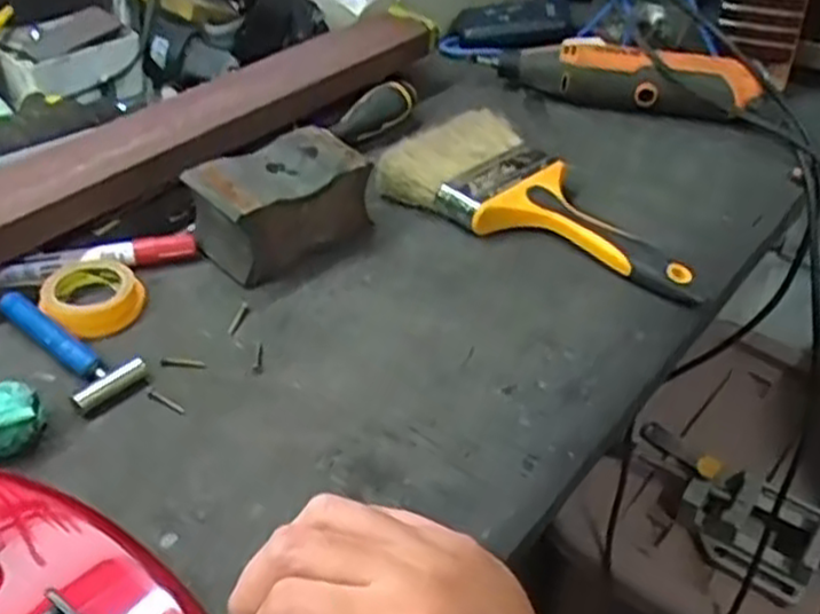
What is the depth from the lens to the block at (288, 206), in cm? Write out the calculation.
Opposite edges: (195, 236), (372, 170)
Physical span parallel to the image plane ~ 12.2 cm
Apparent span = sqrt((372 - 195)**2 + (236 - 170)**2) = 189 px
Focal length ~ 840 px
Distance = focal length * physical span / apparent span = 840 * 12.2 / 189 = 54.2 cm
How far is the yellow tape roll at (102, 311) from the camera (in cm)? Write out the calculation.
Opposite edges: (38, 299), (146, 299)
Physical span parallel to the image plane ~ 6.4 cm
Apparent span = 146 - 38 = 108 px
Distance = focal length * physical span / apparent span = 840 * 6.4 / 108 = 49.8 cm
